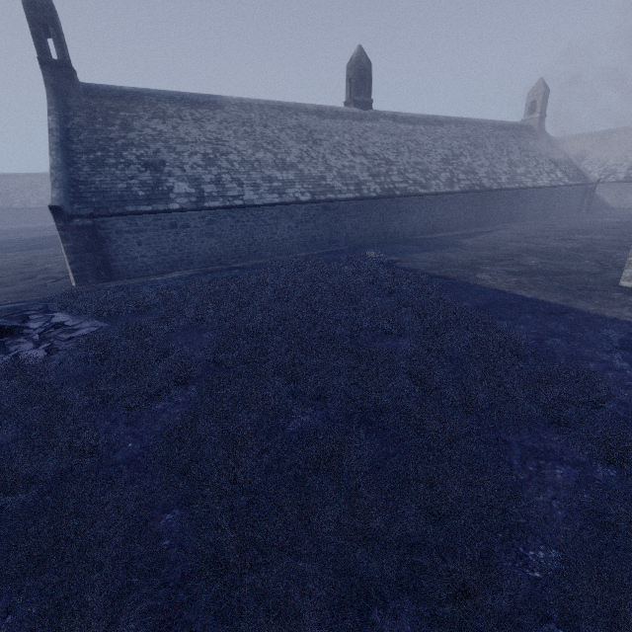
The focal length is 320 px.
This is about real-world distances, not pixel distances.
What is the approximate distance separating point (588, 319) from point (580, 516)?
266 inches

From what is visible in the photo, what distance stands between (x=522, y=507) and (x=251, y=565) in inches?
110

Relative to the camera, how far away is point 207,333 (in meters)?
8.29

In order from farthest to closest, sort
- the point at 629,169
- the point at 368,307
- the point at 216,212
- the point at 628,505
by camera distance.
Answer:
the point at 629,169 → the point at 216,212 → the point at 368,307 → the point at 628,505

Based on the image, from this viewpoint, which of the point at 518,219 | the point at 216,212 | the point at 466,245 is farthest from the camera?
the point at 518,219

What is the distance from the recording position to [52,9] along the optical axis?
48.5 feet

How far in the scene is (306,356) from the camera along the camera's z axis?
6.16 m

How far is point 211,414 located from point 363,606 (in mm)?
2874

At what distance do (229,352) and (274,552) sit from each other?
428 centimetres

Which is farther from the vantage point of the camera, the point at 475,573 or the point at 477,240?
the point at 477,240

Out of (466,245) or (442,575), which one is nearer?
(442,575)

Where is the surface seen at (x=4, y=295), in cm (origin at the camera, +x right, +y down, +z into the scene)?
(-1248, -81, 1266)

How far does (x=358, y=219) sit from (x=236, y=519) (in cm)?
1878

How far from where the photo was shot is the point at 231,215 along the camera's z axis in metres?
16.0

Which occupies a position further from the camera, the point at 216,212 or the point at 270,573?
the point at 216,212

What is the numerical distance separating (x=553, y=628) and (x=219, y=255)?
53.9ft

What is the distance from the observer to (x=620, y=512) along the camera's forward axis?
3084 millimetres

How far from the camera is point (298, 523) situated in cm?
322

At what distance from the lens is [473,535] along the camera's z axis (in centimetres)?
292

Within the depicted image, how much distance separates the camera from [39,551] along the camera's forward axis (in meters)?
2.96

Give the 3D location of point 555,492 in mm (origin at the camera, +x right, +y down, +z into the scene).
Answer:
(2754, 2028, 3635)

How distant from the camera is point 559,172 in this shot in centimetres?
3025

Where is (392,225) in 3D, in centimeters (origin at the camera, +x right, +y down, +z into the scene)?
(513, -606, 2119)
